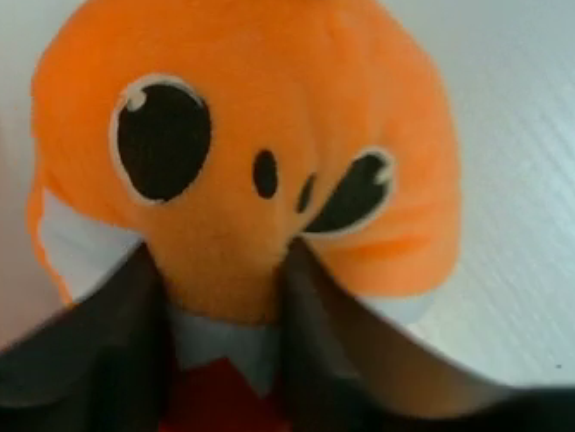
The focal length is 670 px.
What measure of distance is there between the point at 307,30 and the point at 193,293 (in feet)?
0.179

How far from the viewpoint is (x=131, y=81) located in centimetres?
12.5

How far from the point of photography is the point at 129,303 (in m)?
0.111

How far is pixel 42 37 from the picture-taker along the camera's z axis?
0.207 metres

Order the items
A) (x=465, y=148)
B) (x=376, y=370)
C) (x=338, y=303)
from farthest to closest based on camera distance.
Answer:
1. (x=465, y=148)
2. (x=338, y=303)
3. (x=376, y=370)

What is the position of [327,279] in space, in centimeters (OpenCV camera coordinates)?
(0.7, 1.1, 12.1)

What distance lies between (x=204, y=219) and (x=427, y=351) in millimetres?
54

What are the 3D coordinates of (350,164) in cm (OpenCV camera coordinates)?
(1.2, -1.0, 13.2)

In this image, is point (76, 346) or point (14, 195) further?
point (14, 195)

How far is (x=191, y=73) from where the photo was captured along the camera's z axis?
0.123 m

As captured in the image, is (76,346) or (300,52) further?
(300,52)

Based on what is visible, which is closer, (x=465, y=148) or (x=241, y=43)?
(x=241, y=43)

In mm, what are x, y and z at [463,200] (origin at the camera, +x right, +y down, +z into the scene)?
(53, -5, 209)

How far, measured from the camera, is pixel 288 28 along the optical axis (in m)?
0.125

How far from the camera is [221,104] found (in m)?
0.123

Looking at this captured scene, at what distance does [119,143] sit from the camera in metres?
0.126

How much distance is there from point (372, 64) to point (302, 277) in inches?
1.73

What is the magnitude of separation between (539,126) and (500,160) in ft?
0.051

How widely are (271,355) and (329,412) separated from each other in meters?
0.042

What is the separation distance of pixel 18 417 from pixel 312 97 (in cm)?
8.0

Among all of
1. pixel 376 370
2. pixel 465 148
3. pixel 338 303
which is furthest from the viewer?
pixel 465 148

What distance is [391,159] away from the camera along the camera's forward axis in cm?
13.6

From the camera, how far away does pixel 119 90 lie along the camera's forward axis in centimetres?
12.6
